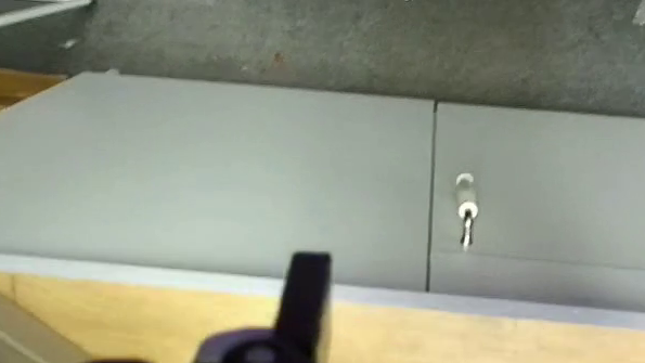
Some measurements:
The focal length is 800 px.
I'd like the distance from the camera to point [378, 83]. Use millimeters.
Depth: 1508 mm.
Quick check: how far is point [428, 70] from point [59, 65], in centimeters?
Close to 71.6 cm.
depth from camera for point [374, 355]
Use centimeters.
Its depth is about 73.6 cm.
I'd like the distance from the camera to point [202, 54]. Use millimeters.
I'd say 1542 mm.
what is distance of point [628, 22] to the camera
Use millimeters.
That's 1414 mm.
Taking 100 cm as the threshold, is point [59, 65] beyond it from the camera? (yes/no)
Yes
